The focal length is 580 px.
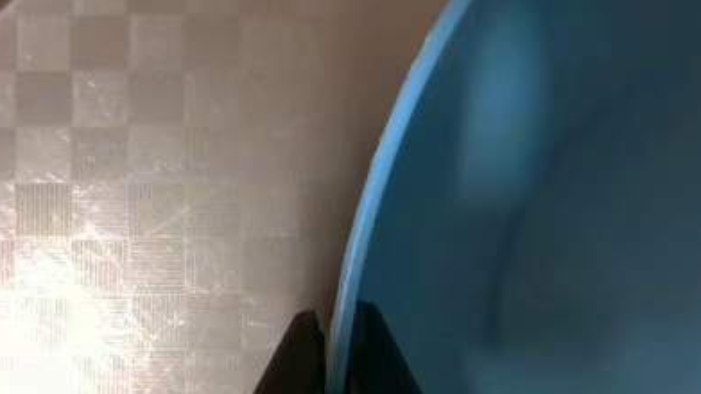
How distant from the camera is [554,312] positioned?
127 mm

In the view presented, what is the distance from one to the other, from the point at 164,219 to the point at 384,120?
54 millimetres

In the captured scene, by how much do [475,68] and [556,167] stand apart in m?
0.030

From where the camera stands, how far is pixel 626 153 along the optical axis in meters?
0.124

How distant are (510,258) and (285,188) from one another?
50 mm

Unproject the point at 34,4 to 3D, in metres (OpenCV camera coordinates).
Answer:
(-0.071, -0.043, 0.123)

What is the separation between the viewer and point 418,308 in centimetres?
11.3

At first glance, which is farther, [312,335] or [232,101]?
[232,101]

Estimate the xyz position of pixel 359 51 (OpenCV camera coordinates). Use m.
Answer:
(0.002, -0.033, 0.131)

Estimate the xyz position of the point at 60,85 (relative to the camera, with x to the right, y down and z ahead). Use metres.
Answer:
(-0.065, -0.025, 0.125)

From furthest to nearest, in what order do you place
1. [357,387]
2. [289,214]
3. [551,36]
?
[289,214]
[551,36]
[357,387]

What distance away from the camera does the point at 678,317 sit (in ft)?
0.435

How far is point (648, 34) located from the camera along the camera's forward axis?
0.383 ft

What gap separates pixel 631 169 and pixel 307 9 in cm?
7.8

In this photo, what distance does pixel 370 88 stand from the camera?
0.431 feet

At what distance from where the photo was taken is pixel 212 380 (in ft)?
0.434

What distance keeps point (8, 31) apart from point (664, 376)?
0.164 metres

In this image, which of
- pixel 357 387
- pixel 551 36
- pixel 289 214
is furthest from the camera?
pixel 289 214

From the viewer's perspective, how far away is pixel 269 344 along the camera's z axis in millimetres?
133

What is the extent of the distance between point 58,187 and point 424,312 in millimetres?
83

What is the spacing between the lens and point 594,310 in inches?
5.07

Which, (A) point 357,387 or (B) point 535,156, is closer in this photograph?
(A) point 357,387

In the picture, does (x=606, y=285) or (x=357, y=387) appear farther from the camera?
(x=606, y=285)
